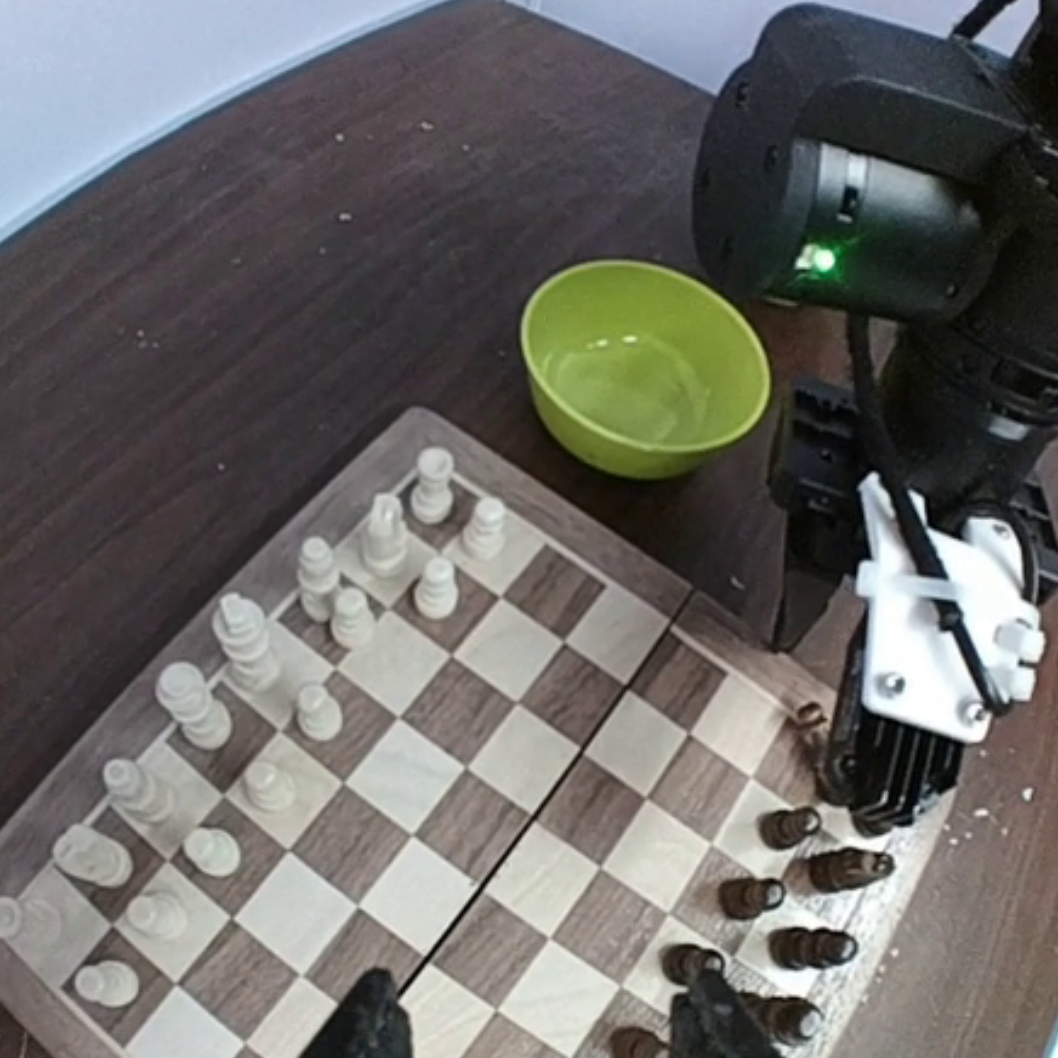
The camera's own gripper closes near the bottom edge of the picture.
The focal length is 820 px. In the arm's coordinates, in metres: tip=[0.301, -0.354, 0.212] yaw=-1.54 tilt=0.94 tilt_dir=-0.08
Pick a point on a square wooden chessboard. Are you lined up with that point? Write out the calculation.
Square wooden chessboard: at (556, 760)
Going straight down, the gripper lands at: (466, 999)
Offset right in the image: about 0.030 m
Offset up in the image: about 0.084 m
Image right, in the arm's axes = (cos(yaw), sin(yaw)) = (cos(-1.54), sin(-1.54)) = (0.031, -1.000)
Image up, in the arm's axes = (-sin(yaw), cos(yaw)) = (1.000, 0.031)
Move = offset right * image right + offset up * image up = 0.030 * (0.031, -1.000) + 0.084 * (1.000, 0.031) = (0.085, -0.027) m
Goal = tip + move = (0.301, -0.354) + (0.085, -0.027) = (0.386, -0.381) m
Length of the move = sqrt(0.085^2 + (-0.027)^2) = 0.089 m
Lined up (within 0.02 m)? 0.089 >= 0.02, so no
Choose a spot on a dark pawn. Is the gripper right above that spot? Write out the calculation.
Dark pawn: at (794, 947)
Going straight down, the gripper lands at: (466, 999)
Offset right in the image: about 0.112 m
Offset up in the image: about 0.015 m
Image right, in the arm's axes = (cos(yaw), sin(yaw)) = (cos(-1.54), sin(-1.54)) = (0.031, -1.000)
Image up, in the arm's axes = (-sin(yaw), cos(yaw)) = (1.000, 0.031)
Move = offset right * image right + offset up * image up = 0.112 * (0.031, -1.000) + 0.015 * (1.000, 0.031) = (0.018, -0.112) m
Goal = tip + move = (0.301, -0.354) + (0.018, -0.112) = (0.319, -0.466) m
Length of the move = sqrt(0.018^2 + (-0.112)^2) = 0.113 m
Lined up (within 0.02 m)? 0.113 >= 0.02, so no
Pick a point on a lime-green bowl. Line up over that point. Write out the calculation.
Lime-green bowl: at (649, 372)
Going straight down, the gripper lands at: (466, 999)
Offset right in the image: about 0.078 m
Offset up in the image: about 0.279 m
Image right, in the arm's axes = (cos(yaw), sin(yaw)) = (cos(-1.54), sin(-1.54)) = (0.031, -1.000)
Image up, in the arm's axes = (-sin(yaw), cos(yaw)) = (1.000, 0.031)
Move = offset right * image right + offset up * image up = 0.078 * (0.031, -1.000) + 0.279 * (1.000, 0.031) = (0.281, -0.069) m
Goal = tip + move = (0.301, -0.354) + (0.281, -0.069) = (0.582, -0.423) m
Length of the move = sqrt(0.281^2 + (-0.069)^2) = 0.289 m
Already lined up (within 0.02 m)? 0.289 >= 0.02, so no
